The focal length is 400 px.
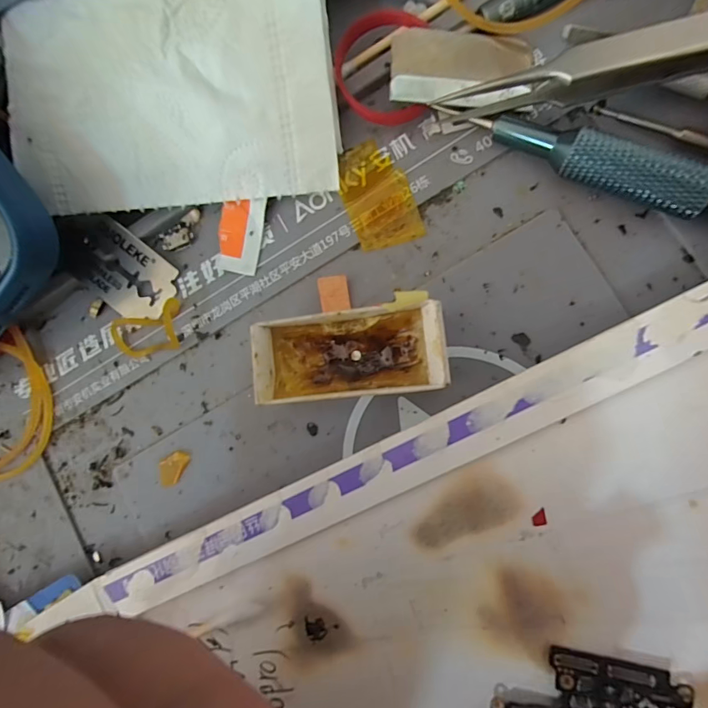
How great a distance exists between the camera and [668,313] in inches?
3.54

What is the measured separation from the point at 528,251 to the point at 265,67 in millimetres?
85

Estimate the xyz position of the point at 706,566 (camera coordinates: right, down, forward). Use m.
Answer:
(0.080, 0.048, 0.091)

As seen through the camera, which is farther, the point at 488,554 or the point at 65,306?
the point at 65,306

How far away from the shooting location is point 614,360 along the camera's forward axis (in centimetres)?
9.1

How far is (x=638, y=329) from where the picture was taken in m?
0.091

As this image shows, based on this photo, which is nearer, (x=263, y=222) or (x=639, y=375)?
(x=639, y=375)

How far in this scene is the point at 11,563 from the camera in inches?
5.07

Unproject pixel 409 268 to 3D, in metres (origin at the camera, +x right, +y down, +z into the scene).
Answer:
(0.016, -0.024, 0.115)

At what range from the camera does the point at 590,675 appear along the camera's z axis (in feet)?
0.302

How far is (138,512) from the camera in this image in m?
0.123

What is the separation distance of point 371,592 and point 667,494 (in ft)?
0.243

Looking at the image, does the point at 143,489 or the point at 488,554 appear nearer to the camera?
the point at 488,554

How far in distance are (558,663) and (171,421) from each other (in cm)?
12.0

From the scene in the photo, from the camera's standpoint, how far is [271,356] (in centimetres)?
10.5

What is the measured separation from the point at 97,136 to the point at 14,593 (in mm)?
141

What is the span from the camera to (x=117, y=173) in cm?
11.5

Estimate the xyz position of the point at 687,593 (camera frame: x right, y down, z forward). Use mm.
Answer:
(76, 55, 91)

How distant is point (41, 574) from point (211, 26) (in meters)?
0.169

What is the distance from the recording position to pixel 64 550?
127 millimetres

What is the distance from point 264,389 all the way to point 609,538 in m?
0.090
